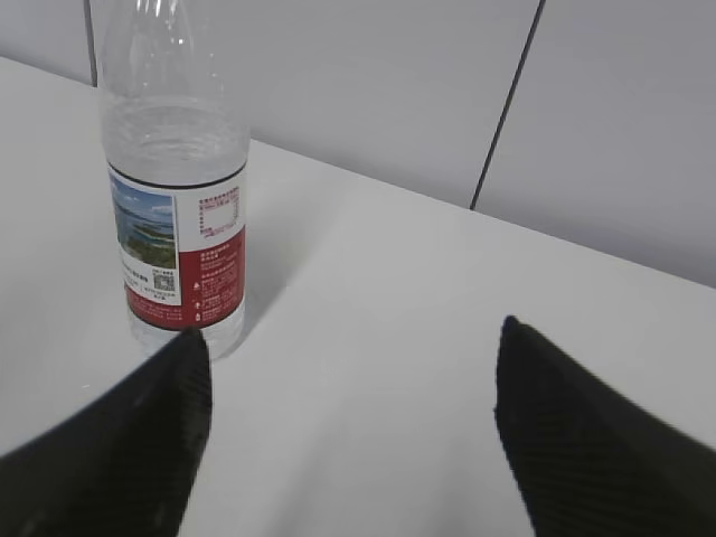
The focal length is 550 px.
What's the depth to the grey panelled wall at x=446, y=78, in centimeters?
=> 45.7 centimeters
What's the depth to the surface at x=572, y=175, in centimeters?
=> 46.8 centimeters
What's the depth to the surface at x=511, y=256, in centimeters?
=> 44.6 centimeters
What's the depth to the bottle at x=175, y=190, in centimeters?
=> 24.0 centimeters
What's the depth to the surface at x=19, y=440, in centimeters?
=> 26.6 centimeters
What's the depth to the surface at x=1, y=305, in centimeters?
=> 33.0 centimeters
